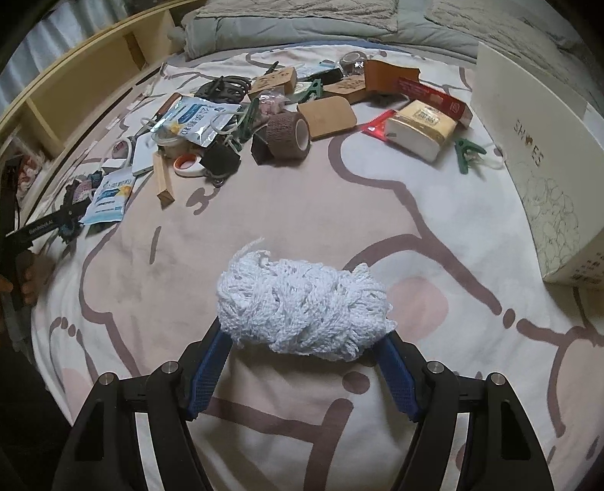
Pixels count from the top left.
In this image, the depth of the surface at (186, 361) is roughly 7.2cm.
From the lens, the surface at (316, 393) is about 10.4cm away.
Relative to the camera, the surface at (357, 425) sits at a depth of 9.2cm.
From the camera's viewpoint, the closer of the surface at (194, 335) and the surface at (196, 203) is the surface at (194, 335).
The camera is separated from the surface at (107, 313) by 14.2cm.
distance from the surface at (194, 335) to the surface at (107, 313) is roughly 9.7cm
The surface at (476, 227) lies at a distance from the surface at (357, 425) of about 15.6cm.
